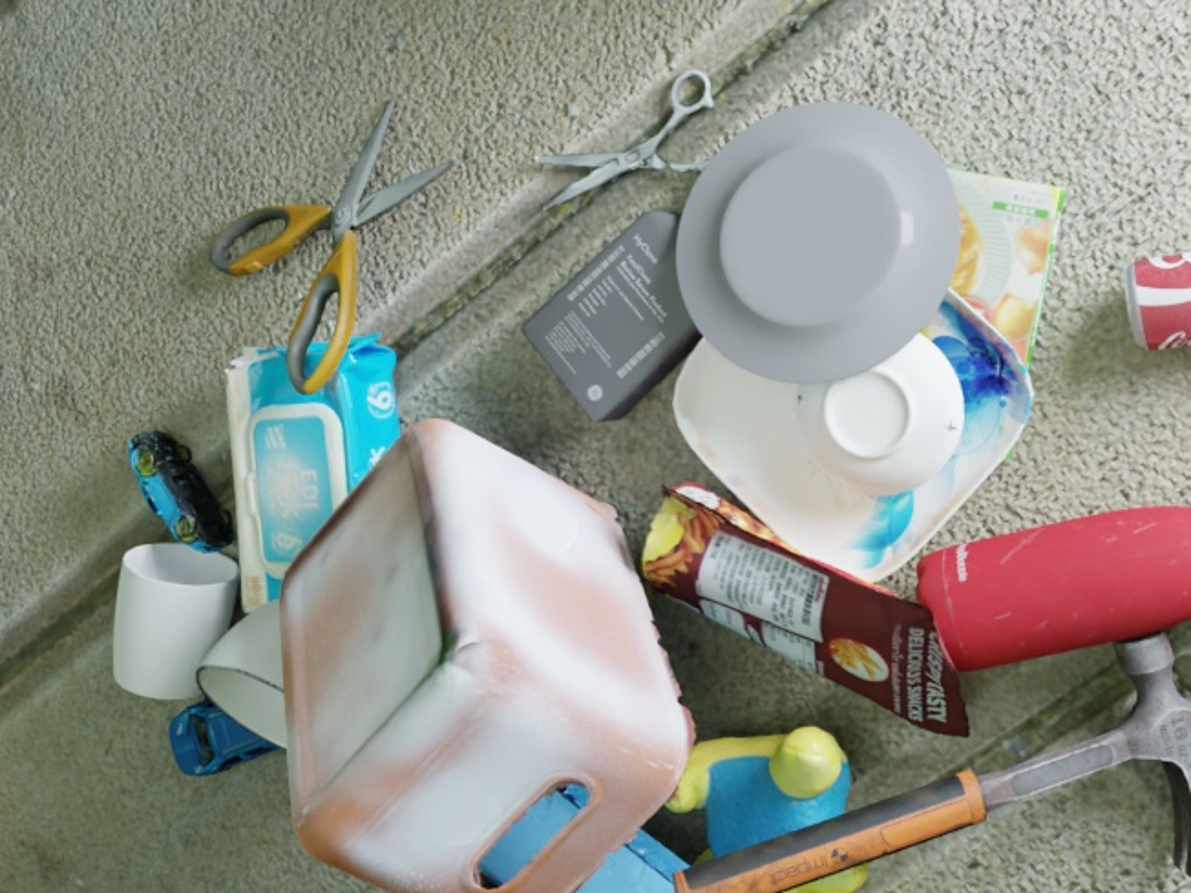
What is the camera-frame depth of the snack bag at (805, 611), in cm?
100.4
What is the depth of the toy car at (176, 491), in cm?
121.0
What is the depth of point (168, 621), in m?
1.162
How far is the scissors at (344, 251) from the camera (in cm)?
115.4
